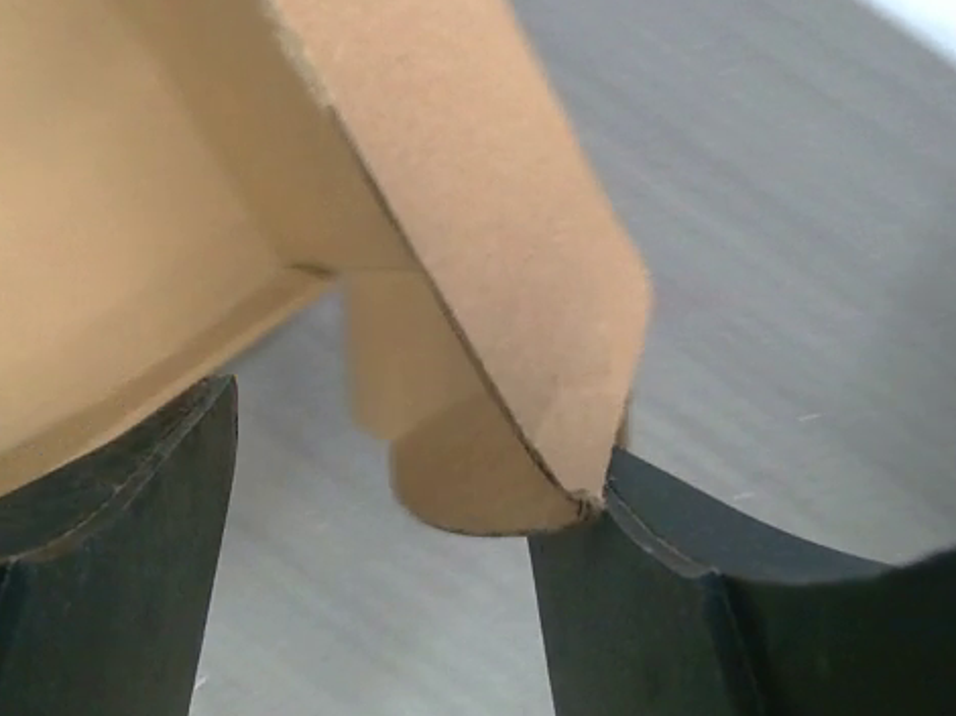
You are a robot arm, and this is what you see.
Prompt: is the cardboard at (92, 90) on the gripper's right side
Reply YES or NO.
Response: NO.

Prompt: how far forward along the gripper's pointing direction is the cardboard relative to the finger tips
In metres, please.
Response: 0.20 metres.

